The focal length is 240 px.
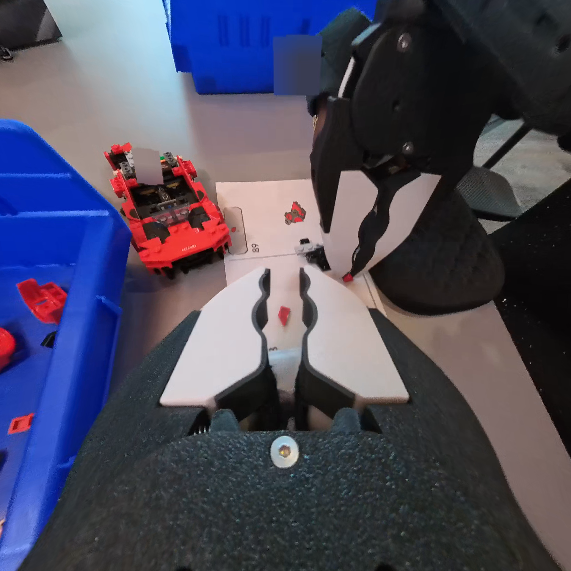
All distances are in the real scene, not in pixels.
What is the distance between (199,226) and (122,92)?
0.252 meters

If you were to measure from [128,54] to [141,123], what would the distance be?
6.20 inches

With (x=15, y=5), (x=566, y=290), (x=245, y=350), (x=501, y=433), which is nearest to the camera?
(x=245, y=350)

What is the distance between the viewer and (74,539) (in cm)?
4.0

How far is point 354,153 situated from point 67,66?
0.417 meters

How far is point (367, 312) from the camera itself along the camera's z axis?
92 mm

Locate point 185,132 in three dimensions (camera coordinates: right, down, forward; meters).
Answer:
(-0.115, -0.175, 0.274)

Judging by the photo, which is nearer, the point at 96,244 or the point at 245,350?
the point at 245,350

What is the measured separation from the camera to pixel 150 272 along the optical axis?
17.6 centimetres

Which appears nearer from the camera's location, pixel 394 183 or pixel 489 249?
pixel 394 183

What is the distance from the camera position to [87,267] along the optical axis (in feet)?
0.448

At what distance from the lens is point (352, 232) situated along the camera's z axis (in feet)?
0.533

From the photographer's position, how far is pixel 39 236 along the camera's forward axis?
160 mm

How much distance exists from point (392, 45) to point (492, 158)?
1.035 meters

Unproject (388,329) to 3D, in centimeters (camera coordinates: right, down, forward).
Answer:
(3.6, 1.5, 8.4)

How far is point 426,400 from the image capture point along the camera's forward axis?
2.46 inches

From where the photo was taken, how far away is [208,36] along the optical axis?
25.7 centimetres

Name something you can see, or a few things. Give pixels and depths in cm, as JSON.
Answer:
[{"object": "red lego car", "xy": [169, 213], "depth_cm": 18.4}, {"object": "open instruction booklet", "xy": [271, 197], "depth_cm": 24.4}, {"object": "blue parts bin", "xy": [77, 278], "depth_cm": 13.3}]
